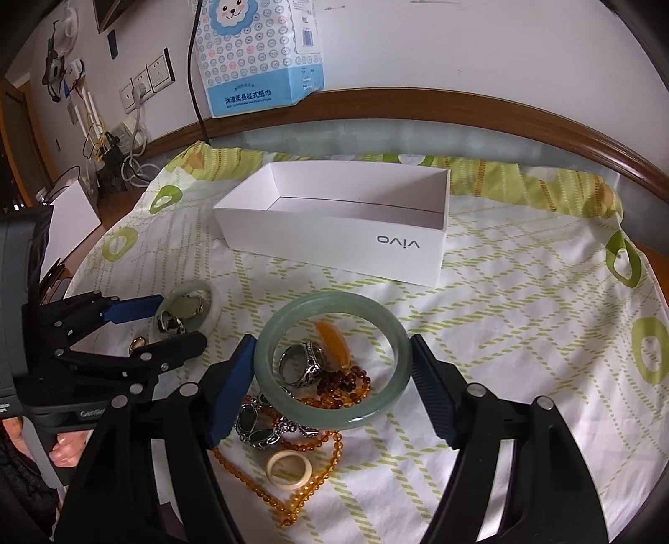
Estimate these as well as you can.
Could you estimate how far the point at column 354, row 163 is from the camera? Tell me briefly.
That's 22.2 centimeters.
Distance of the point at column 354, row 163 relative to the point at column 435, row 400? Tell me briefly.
They're about 20.6 centimeters apart.
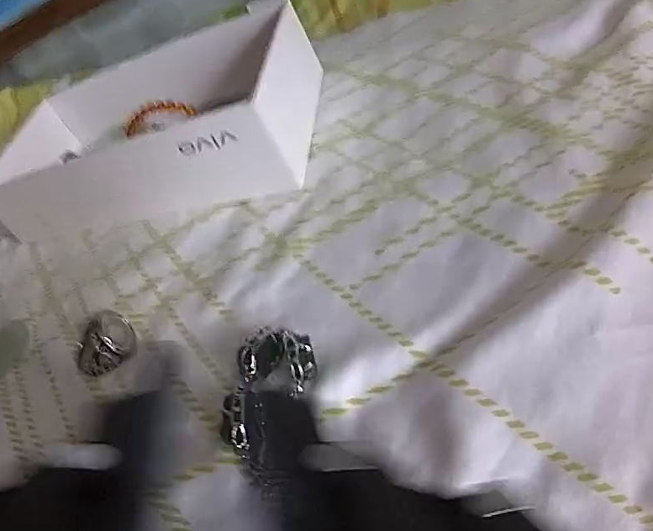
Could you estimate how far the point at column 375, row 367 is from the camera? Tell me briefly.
That's 15.2 centimeters.
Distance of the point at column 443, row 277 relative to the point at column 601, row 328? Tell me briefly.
They're about 5.5 centimeters apart.
